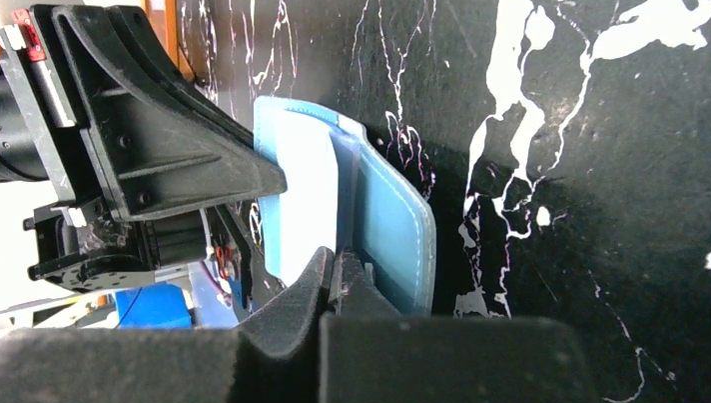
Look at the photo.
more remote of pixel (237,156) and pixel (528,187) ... Pixel (237,156)
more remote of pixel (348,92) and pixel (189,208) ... Pixel (189,208)
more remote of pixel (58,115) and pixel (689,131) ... Pixel (58,115)
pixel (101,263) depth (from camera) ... 14.2 inches
